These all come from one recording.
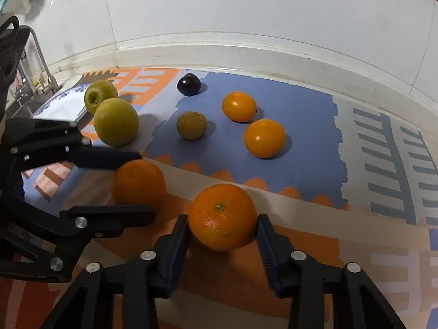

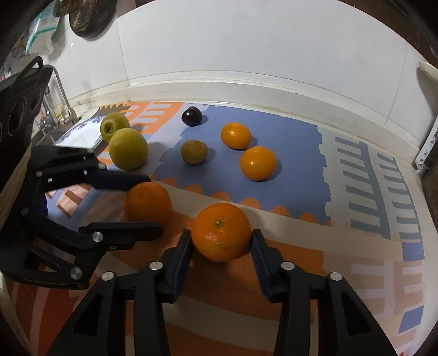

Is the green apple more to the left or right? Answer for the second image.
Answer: Left.
